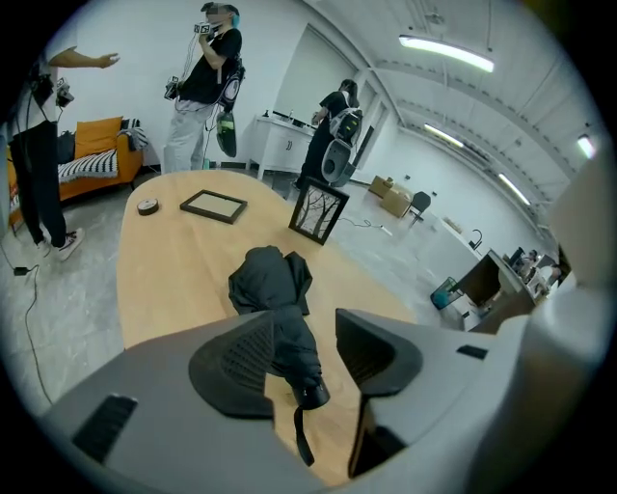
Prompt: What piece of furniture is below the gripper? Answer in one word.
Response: Table

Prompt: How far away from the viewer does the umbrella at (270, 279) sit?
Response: 19.8 cm

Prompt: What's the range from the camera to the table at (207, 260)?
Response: 23.5 cm

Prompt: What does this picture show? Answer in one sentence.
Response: A gripper is over a wooden table with a folded black umbrella, two dark frames and a small round object on it, while people stand in the room behind.

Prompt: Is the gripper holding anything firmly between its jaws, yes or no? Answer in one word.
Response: No

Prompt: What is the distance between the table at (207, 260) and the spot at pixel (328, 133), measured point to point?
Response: 169.6 cm

